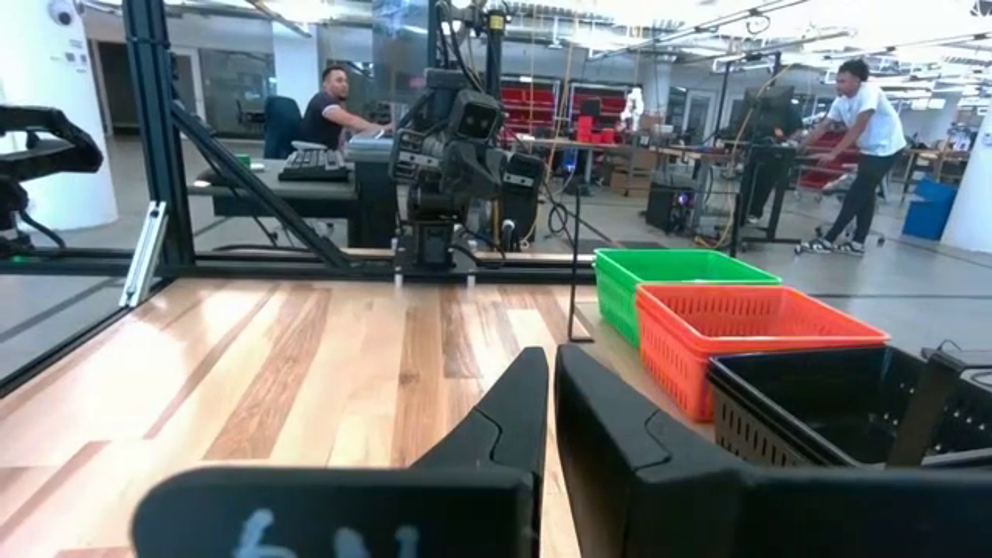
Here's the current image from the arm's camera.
nearest fingertip candidate the black basket seen at (811, 405) vs the orange basket seen at (763, 315): the black basket
